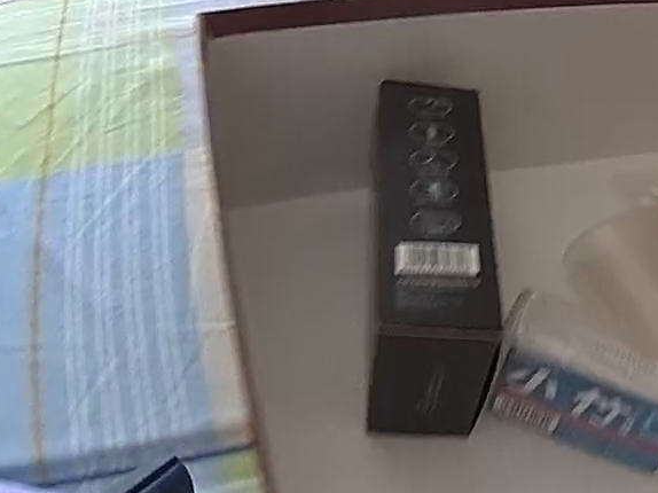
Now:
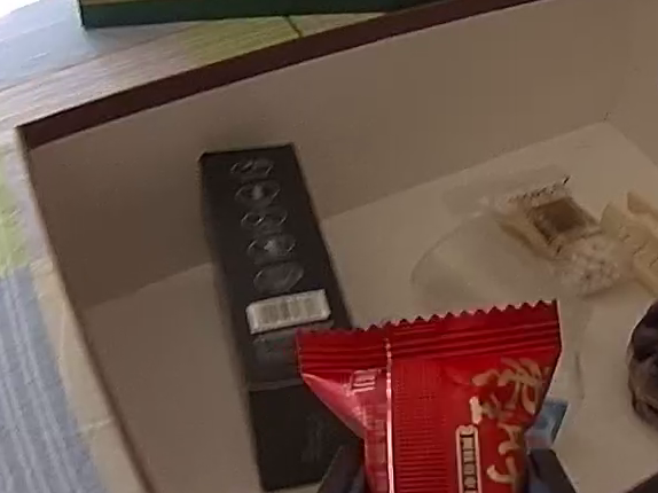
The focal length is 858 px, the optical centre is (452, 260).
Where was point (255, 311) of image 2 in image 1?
[403, 251]
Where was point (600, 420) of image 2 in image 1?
out of view
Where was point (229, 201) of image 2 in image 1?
[401, 134]
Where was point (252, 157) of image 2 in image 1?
[434, 95]
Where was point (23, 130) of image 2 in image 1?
[205, 17]
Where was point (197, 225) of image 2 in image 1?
[362, 150]
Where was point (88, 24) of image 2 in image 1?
out of view
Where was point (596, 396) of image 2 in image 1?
out of view
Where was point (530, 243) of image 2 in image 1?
out of view
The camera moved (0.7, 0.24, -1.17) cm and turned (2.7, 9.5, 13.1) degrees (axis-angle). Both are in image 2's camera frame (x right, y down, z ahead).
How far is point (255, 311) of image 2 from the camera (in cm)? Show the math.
In image 1: (403, 251)
Lens distortion: small
With the camera's turn undone = (403, 251) rotated by (-2.7, -9.5, -13.1) degrees = (263, 320)
Shift in y = 320 − 311 = 9 px, too small to triangulate
Depth ≈ 31.2 cm
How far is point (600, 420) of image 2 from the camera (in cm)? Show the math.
In image 1: out of view, so can't triangulate
Depth ≈ 38.9 cm
